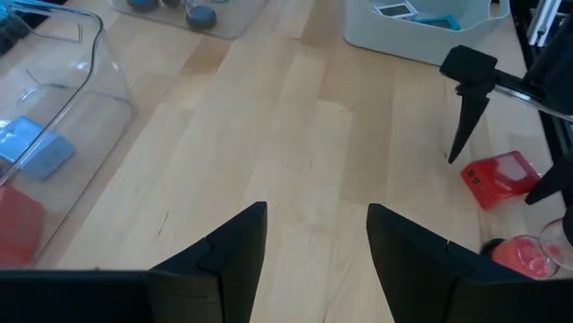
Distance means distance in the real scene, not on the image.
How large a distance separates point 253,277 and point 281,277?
186mm

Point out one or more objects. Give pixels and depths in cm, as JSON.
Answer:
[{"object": "block", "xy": [497, 179], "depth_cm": 28.6}]

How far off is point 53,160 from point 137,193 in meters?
0.10

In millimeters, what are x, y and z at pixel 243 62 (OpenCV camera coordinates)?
(-63, -142, 404)

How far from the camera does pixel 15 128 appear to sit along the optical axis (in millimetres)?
296

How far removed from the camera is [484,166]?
29.5 cm

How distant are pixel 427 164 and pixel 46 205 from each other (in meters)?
0.40

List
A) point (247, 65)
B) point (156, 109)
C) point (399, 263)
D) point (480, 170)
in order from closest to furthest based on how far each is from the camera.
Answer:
point (399, 263), point (480, 170), point (156, 109), point (247, 65)

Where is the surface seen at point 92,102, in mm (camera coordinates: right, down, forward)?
(-244, -76, 356)

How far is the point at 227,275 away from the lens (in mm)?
62

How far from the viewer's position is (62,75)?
0.38m

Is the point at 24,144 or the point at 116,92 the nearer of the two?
the point at 24,144

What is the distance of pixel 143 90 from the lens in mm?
370

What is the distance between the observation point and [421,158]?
0.33 meters

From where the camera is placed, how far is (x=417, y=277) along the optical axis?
0.07 meters

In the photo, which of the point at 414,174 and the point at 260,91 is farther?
the point at 260,91

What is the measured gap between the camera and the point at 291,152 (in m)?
0.33

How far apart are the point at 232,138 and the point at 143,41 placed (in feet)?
0.74
